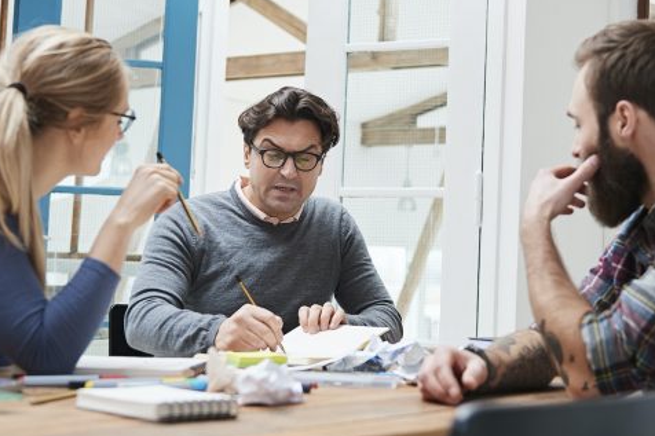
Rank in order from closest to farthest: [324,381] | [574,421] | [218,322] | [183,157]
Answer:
[574,421] < [324,381] < [218,322] < [183,157]

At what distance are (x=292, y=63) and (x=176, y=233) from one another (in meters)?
5.73

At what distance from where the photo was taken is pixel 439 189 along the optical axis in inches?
157

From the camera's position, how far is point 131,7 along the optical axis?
4.70m

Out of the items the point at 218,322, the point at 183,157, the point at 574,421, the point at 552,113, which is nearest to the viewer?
the point at 574,421

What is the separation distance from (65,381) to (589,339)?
0.75 metres

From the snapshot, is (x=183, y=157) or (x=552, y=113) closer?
(x=552, y=113)

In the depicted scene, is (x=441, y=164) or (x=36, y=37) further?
(x=441, y=164)

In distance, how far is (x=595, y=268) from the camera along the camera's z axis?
79.0 inches

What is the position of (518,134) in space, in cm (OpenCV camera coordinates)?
(65, -28, 381)

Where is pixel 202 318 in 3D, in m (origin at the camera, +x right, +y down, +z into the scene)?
(-0.25, 0.20, 2.33)

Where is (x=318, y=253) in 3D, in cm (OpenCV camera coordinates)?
(-2, 9, 279)

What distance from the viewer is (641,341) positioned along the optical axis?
61.3 inches

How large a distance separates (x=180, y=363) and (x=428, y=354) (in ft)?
1.44

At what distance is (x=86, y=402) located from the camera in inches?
56.1

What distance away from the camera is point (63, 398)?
59.9 inches

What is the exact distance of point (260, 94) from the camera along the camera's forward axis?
369 inches

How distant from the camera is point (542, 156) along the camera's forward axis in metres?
3.89

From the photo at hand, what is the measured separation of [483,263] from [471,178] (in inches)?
11.7

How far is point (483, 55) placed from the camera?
3.90 m

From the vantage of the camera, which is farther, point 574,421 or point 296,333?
point 296,333

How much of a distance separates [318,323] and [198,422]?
3.40ft

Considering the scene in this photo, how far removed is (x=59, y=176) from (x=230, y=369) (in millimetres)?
549
